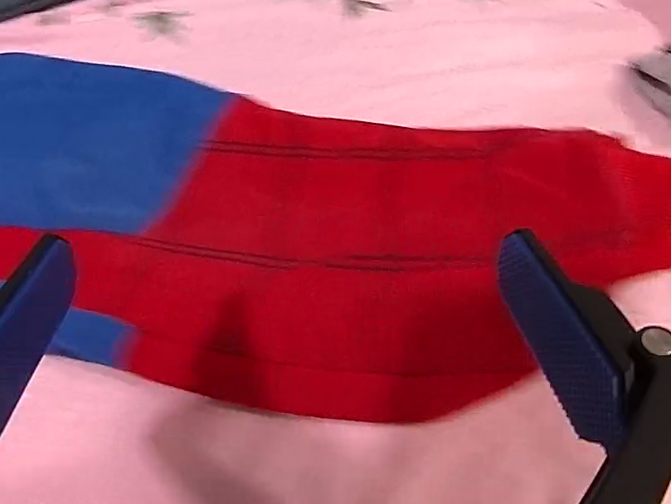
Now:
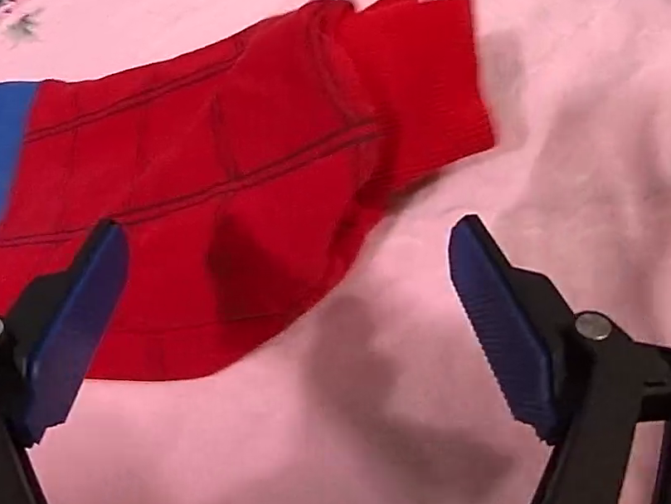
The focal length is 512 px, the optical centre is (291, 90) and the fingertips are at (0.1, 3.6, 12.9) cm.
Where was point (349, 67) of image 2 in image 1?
[625, 188]
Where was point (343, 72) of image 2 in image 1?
[622, 190]
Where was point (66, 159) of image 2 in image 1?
[273, 185]
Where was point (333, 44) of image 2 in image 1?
[612, 171]
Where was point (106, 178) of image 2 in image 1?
[333, 217]
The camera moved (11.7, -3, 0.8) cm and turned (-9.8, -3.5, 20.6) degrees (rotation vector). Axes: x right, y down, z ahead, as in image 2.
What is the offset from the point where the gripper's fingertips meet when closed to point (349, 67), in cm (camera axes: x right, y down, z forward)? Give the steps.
Same point in image 1: (625, 188)
Lens distortion: too large to triangulate
Depth ≈ 13.9 cm
Right of the camera = (x - centre x) · depth / focal length = (349 - 291) · 13.9 / 512 = 1.6 cm
Down from the camera = (y - centre y) · depth / focal length = (67 - 90) · 13.9 / 512 = -0.6 cm
Offset = (right, down, depth) - fingertips = (1.6, -0.6, 13.9) - (0.1, 3.6, 12.9) = (1.5, -4.2, 1.0) cm
Would closing now pinch that exact spot? no
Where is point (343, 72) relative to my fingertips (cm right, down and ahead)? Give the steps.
Same point in image 1: (622, 190)
Lens distortion: too large to triangulate
Depth ≈ 13.9 cm
Right of the camera = (x - centre x) · depth / focal length = (343 - 291) · 13.9 / 512 = 1.4 cm
Down from the camera = (y - centre y) · depth / focal length = (72 - 90) · 13.9 / 512 = -0.5 cm
Offset = (right, down, depth) - fingertips = (1.4, -0.5, 13.9) - (0.1, 3.6, 12.9) = (1.3, -4.1, 1.0) cm
Would closing now pinch that exact spot? no
